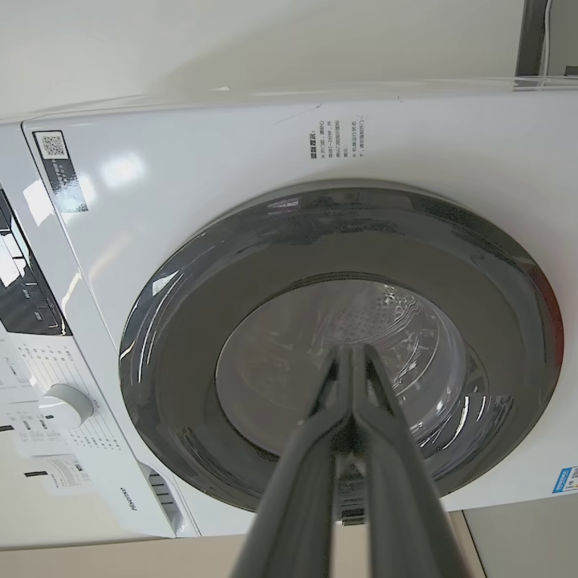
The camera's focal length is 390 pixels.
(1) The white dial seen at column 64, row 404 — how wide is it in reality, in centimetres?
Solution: 5
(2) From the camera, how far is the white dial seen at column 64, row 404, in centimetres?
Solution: 48
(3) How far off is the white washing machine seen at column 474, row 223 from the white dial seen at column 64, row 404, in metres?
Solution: 0.51
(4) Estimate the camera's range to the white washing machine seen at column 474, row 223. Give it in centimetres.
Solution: 36
